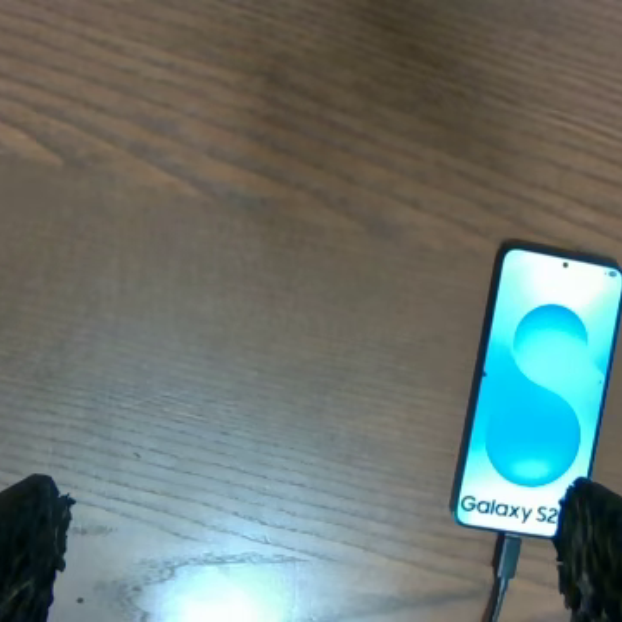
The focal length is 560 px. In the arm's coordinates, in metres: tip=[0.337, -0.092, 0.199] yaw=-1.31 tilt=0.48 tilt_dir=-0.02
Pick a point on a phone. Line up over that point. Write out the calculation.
Phone: at (557, 287)
Spot straight below the gripper: (259, 375)
Offset right in the image ≈ 0.162 m
Offset up in the image ≈ 0.048 m
Image right, in the arm's axes = (cos(yaw), sin(yaw)) = (cos(-1.31), sin(-1.31)) = (0.258, -0.966)
Image up, in the arm's axes = (-sin(yaw), cos(yaw)) = (0.966, 0.258)
Move = offset right × image right + offset up × image up = 0.162 × (0.258, -0.966) + 0.048 × (0.966, 0.258) = (0.088, -0.144) m
Goal = tip + move = (0.337, -0.092) + (0.088, -0.144) = (0.425, -0.236) m
Distance to move = √(0.088² + (-0.144)²) = 0.169 m
Lined up before the move (within 0.02 m)? 0.169 ≥ 0.02, so no
